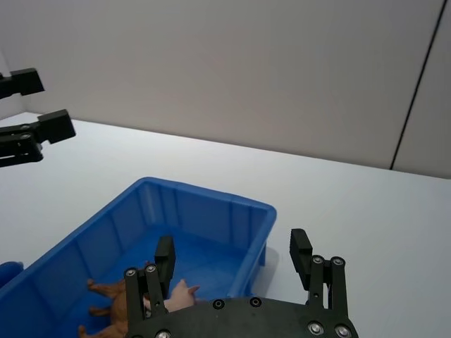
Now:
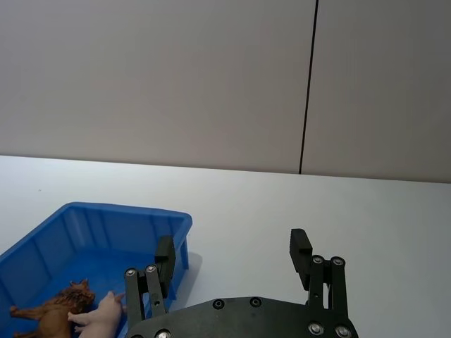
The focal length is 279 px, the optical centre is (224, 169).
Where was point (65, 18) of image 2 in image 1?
out of view
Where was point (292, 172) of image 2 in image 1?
[382, 166]
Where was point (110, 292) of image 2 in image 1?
[182, 280]
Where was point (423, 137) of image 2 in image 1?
out of view
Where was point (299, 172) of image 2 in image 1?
[391, 167]
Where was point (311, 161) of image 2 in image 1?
[409, 156]
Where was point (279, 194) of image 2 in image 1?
[367, 192]
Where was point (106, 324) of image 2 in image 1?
hidden
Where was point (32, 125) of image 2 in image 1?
[109, 93]
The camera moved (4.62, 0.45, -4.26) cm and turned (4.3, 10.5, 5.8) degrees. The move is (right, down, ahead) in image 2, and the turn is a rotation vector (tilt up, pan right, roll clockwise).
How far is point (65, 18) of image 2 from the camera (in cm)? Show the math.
In image 1: out of view, so can't triangulate
Depth by eye ~ 52.2 cm
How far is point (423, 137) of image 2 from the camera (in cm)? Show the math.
In image 1: out of view, so can't triangulate
Depth by eye ~ 49.6 cm
